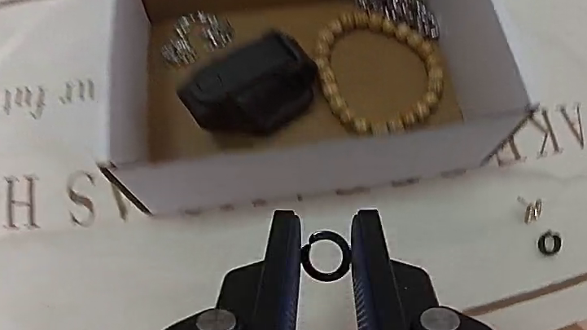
(1) Is a leftward move in the image the correct choice for getting from the gold earring to the black watch?
Solution: yes
(2) If the wrist camera were rolled a full turn about its viewing axis before the shot, which side of the gold earring would the black watch appear on, left or right?
Solution: left
